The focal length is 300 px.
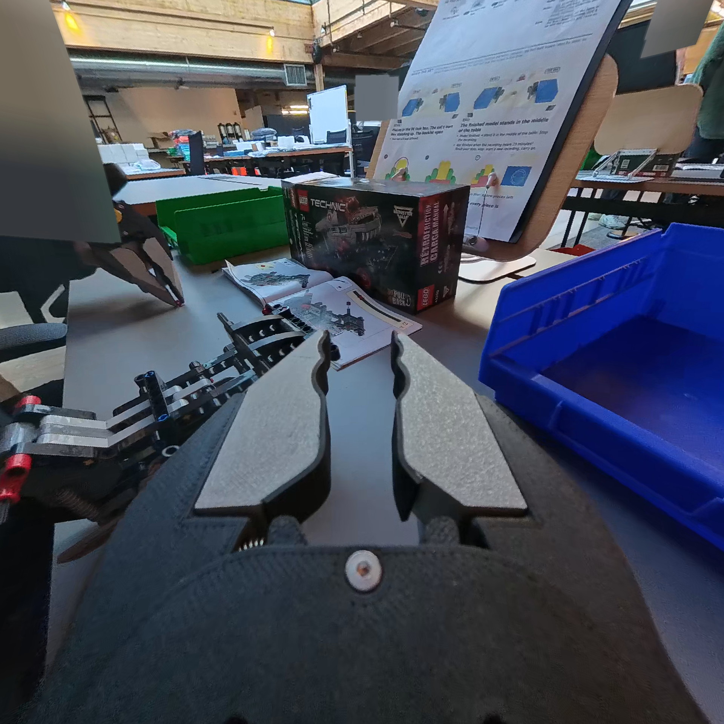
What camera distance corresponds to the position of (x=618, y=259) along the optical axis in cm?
29.0

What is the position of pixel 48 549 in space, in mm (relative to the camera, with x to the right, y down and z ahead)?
(-231, 138, 224)

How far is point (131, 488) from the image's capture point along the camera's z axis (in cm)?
17.6

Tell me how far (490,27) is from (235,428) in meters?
0.638

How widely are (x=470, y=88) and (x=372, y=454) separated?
0.526 meters

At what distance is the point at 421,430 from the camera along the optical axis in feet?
0.267

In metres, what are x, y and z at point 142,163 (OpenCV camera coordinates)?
(-2.149, -1.943, 2.972)

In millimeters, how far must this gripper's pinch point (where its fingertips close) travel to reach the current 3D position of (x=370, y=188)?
316

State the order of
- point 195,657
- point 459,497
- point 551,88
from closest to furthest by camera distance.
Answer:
point 195,657 < point 459,497 < point 551,88

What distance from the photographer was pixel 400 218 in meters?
0.351

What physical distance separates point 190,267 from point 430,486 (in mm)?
699

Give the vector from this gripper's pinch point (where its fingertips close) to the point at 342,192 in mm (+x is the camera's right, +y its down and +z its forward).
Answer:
(-26, -215, 257)

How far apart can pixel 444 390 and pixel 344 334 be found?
0.285 m

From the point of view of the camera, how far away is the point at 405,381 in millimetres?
101

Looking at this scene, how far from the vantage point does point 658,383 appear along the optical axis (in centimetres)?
27.5

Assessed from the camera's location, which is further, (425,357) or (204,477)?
(425,357)

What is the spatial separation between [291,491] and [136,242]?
0.536 metres

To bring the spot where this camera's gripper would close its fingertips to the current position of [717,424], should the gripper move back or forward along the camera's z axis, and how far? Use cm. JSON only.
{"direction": "forward", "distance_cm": 8.2}

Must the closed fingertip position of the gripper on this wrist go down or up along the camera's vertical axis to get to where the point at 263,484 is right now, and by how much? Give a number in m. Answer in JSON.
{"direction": "down", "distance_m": 0.041}

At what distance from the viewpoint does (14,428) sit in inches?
5.82

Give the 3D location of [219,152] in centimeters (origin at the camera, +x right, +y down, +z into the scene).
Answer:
(-205.5, -301.8, 438.4)

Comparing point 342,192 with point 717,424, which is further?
point 342,192

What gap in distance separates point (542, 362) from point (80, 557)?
1.223ft

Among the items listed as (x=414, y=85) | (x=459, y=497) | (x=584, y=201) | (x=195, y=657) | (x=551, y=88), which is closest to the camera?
(x=195, y=657)

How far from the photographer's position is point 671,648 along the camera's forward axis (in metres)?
0.137

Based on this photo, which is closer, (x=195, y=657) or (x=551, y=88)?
(x=195, y=657)

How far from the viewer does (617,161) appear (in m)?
1.361
